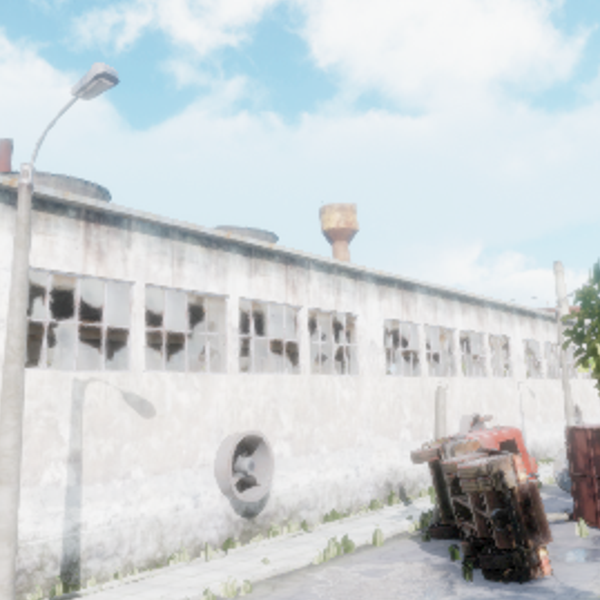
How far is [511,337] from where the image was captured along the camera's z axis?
45427 millimetres

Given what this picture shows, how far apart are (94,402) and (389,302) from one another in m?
16.8

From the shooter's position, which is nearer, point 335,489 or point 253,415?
point 253,415

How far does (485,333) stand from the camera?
4223cm

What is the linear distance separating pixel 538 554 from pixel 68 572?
11.5 m

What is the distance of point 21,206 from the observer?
13.7m

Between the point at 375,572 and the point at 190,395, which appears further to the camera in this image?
the point at 190,395

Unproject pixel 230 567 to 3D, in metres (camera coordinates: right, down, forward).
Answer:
(-1.85, 7.29, 20.68)

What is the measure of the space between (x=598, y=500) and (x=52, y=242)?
1846 cm

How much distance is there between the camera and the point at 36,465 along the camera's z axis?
18.5 m

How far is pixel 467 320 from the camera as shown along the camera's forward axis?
132 feet

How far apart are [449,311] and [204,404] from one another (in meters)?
19.1

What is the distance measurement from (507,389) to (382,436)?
15154 mm

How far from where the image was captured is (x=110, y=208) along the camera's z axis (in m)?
20.5

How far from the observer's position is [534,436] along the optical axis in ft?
152

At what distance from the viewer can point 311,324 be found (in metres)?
51.6

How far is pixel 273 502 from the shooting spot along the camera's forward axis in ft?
83.2

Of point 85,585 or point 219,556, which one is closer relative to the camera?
point 85,585

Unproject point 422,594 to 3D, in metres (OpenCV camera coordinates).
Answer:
(2.80, 6.54, 16.70)

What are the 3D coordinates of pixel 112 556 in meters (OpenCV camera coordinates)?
(-4.91, 6.70, 19.98)

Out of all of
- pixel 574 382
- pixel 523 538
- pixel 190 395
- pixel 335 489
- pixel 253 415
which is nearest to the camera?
pixel 523 538

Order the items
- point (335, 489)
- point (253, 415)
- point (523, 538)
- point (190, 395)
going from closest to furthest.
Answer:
point (523, 538), point (190, 395), point (253, 415), point (335, 489)

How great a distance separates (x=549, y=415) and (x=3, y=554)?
140 feet
